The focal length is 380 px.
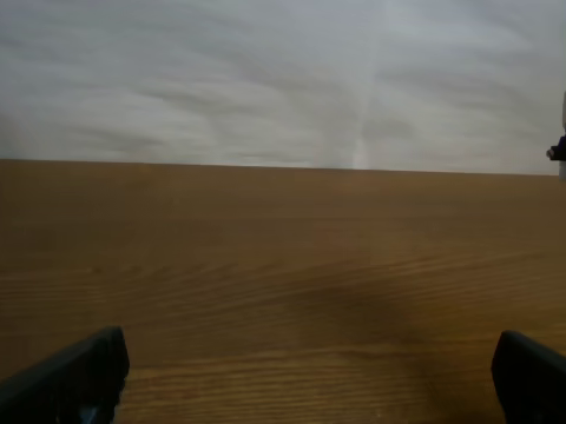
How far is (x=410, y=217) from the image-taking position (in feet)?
1.787

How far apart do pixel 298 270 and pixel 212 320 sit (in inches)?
4.47

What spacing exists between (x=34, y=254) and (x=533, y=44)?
77.4cm

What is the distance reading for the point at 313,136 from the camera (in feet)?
2.095

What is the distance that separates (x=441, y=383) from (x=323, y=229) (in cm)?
23.9

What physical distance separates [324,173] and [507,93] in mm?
356

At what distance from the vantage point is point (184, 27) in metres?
0.529

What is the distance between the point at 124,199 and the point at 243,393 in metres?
0.328

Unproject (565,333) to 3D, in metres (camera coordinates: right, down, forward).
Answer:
(0.281, 0.122, 0.361)

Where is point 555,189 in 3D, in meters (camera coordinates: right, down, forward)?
(0.528, -0.044, 0.704)

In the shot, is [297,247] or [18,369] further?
[297,247]

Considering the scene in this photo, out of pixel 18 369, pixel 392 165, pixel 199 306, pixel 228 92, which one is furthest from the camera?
pixel 392 165

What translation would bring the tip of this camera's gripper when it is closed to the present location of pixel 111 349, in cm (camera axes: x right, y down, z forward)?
(-4.7, -0.3, -0.2)

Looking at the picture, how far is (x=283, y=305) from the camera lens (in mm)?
366

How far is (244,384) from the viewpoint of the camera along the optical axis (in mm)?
287

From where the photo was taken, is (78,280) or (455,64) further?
(455,64)

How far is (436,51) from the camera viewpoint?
59.6 cm

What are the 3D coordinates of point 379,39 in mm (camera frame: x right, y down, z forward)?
(147, -264, 575)

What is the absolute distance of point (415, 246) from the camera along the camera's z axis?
478 millimetres

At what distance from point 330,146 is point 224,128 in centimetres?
18.0

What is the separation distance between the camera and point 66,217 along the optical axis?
1.515 ft

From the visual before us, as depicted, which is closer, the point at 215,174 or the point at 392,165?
the point at 215,174

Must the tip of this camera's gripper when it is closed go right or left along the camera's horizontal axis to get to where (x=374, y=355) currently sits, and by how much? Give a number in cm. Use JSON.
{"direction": "right", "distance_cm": 7.2}

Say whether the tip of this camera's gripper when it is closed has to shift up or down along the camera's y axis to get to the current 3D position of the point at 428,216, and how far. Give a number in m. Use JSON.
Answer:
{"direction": "up", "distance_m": 0.030}

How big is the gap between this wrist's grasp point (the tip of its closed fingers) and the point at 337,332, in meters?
0.259

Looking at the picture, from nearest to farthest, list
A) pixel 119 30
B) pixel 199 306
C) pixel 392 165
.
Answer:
pixel 199 306 → pixel 119 30 → pixel 392 165

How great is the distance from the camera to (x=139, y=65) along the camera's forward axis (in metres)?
0.544
